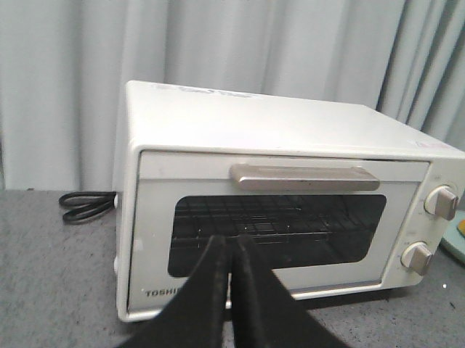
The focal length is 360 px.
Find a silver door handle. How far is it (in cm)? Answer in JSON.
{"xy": [251, 177], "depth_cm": 28.7}
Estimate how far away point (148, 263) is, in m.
0.32
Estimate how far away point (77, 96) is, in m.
0.54
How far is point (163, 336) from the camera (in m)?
0.06
